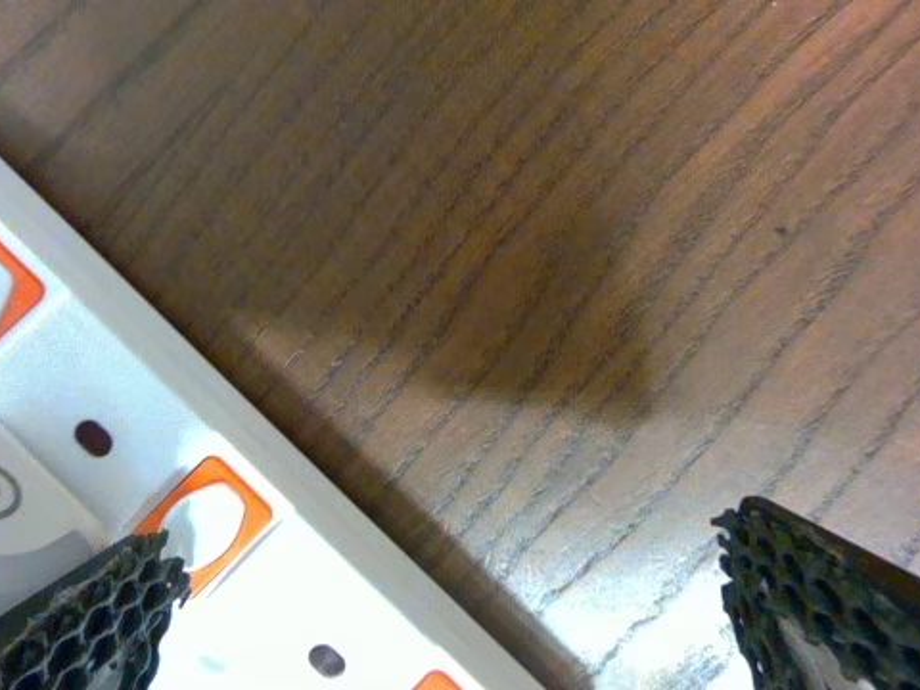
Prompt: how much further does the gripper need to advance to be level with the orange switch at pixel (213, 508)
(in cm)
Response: 1.1 centimetres.

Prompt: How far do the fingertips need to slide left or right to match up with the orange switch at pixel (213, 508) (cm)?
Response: Left by 3.4 centimetres.

